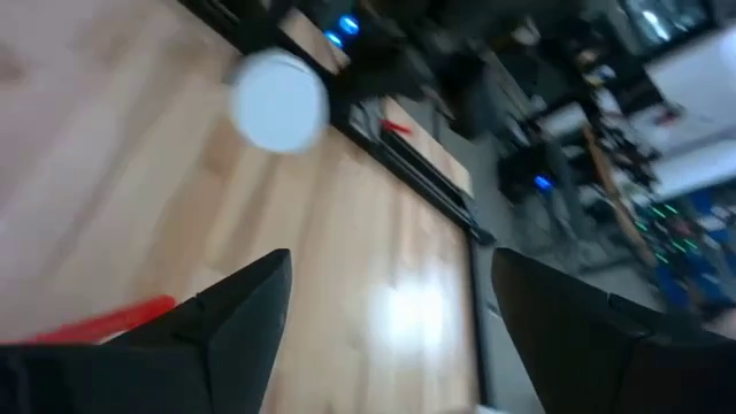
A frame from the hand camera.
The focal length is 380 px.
lateral delta fingertips to the white cap
(A) 2 inches to the left
(B) 2 inches to the right
A
